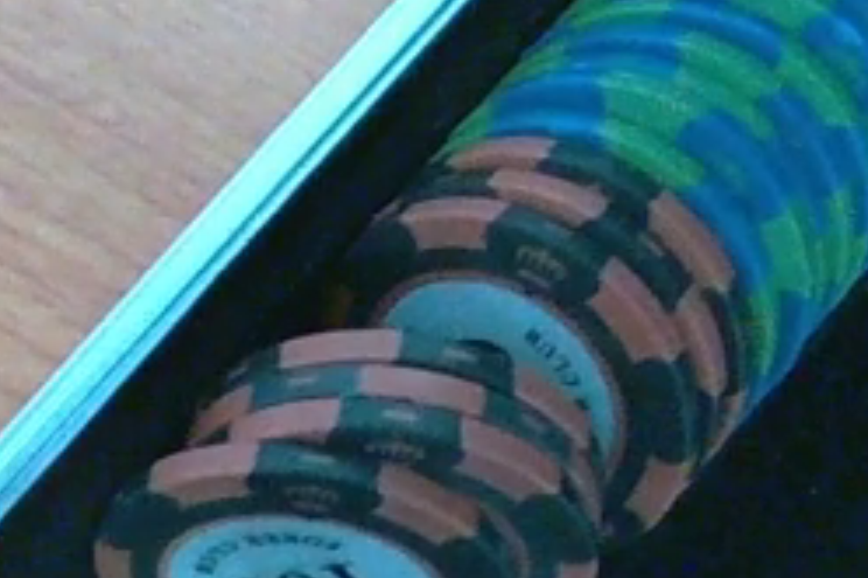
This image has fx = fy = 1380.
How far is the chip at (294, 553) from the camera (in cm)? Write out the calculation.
True size ≈ 3.9 cm
Opposite edges: (96, 553), (516, 553)
Size in the image = 516 - 96 = 420 px
Depth = focal length * true size / size in the image = 1380 * 3.9 / 420 = 12.8 cm
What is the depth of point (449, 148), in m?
0.130
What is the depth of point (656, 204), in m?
0.121
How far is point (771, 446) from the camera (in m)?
0.160
